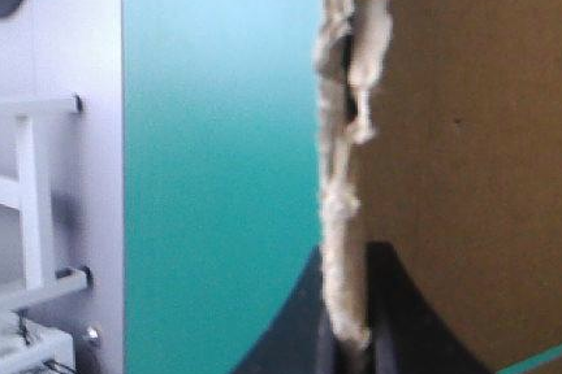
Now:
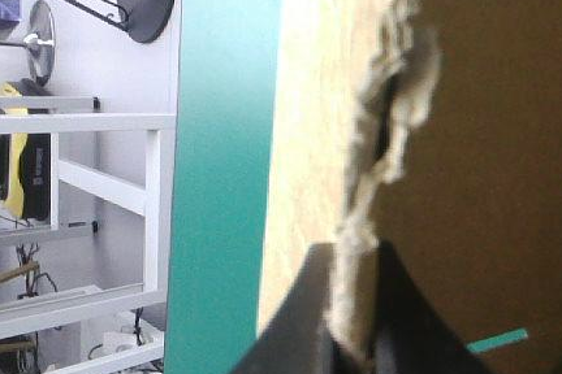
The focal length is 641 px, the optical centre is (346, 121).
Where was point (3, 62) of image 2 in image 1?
out of view
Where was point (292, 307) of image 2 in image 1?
on the gripper
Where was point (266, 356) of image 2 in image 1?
on the gripper
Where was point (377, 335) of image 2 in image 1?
on the gripper
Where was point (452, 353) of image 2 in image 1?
on the gripper
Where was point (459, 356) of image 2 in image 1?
on the gripper
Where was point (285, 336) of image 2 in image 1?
on the gripper
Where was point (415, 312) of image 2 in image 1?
on the gripper
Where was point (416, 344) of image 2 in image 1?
on the gripper
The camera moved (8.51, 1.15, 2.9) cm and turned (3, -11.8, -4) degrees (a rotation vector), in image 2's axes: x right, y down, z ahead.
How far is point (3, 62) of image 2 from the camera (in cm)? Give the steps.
Same point in image 1: out of view, so can't triangulate
Depth ≈ 410.7 cm
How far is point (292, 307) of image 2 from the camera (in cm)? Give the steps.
Same point in image 1: it moves with the camera, so can't triangulate
Depth ≈ 9.2 cm
